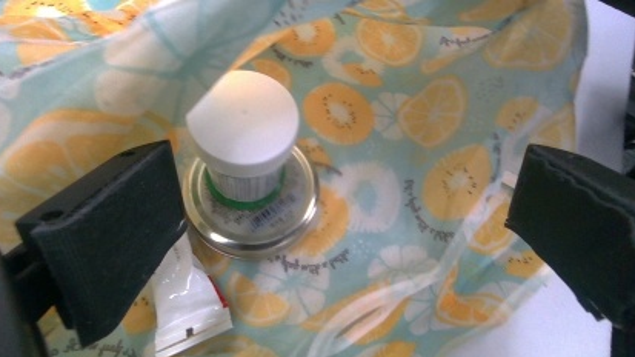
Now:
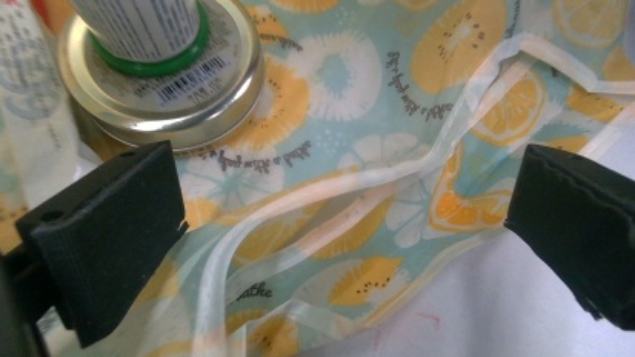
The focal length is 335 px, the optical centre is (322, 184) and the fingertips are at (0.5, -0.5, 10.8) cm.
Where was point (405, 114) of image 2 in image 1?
[417, 230]
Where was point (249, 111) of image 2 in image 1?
[308, 229]
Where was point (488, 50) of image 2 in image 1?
[478, 195]
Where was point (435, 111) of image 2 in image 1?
[441, 235]
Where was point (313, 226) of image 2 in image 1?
[356, 321]
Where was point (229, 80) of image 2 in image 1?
[299, 211]
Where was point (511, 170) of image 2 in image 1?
[494, 275]
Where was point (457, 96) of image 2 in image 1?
[457, 227]
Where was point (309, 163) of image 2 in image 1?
[348, 267]
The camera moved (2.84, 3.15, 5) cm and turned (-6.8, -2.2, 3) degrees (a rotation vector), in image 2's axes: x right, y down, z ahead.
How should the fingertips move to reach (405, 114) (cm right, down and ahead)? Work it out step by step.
Same point in image 1: (417, 230)
Lens distortion: small
Without the rotation = (417, 230) rotated by (6.8, 2.2, -3) degrees = (431, 185)
Parallax in y = 185 − 114 = 71 px
Pixels from centre = 185 − 184 = 1 px
Depth = (focal length × move down − pixels from centre × move ahead) ÷ parallax = (335 × 3.15 − 1 × 5) ÷ 71 = (1055.25 − 5) ÷ 71 = 1050.25 ÷ 71 = 14.8 cm
Right of the camera = (x − centre x) × depth ÷ focal length = (405 − 322) × 14.8 ÷ 335 = 3.7 cm
Down from the camera = (y − centre y) × depth ÷ focal length = (114 − 184) × 14.8 ÷ 335 = -3.1 cm
Offset = (right, down, depth) − fingertips = (3.7, -3.1, 14.8) − (0.5, -0.5, 10.8) = (3.2, -2.6, 4.0) cm
Would the fingertips close on that exact spot? no
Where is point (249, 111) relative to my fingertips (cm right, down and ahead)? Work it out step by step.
Same point in image 1: (308, 229)
Lens distortion: small
Without the rotation = (308, 229) rotated by (6.8, 2.2, -3) degrees = (322, 189)
Parallax in y = 189 − 111 = 78 px
Pixels from centre = 189 − 184 = 5 px
Depth = (focal length × move down − pixels from centre × move ahead) ÷ parallax = (335 × 3.15 − 5 × 5) ÷ 78 = (1055.25 − 25) ÷ 78 = 1030.25 ÷ 78 = 13.2 cm
Right of the camera = (x − centre x) × depth ÷ focal length = (249 − 322) × 13.2 ÷ 335 = -2.9 cm
Down from the camera = (y − centre y) × depth ÷ focal length = (111 − 184) × 13.2 ÷ 335 = -2.9 cm
Offset = (right, down, depth) − fingertips = (-2.9, -2.9, 13.2) − (0.5, -0.5, 10.8) = (-3.4, -2.4, 2.4) cm
Would the fingertips close on that exact spot? no
